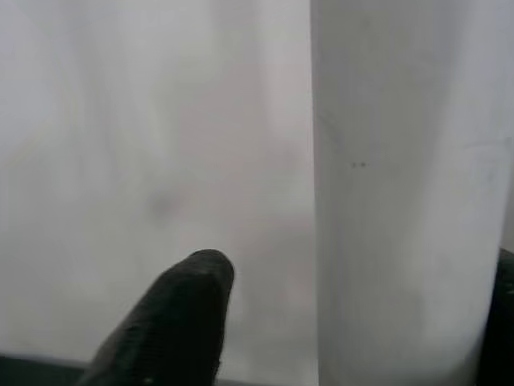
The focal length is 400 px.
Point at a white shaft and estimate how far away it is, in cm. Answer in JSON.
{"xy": [421, 58], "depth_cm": 5.7}
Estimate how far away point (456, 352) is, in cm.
6.9
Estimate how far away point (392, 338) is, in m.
0.07
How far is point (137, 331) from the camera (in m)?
0.06
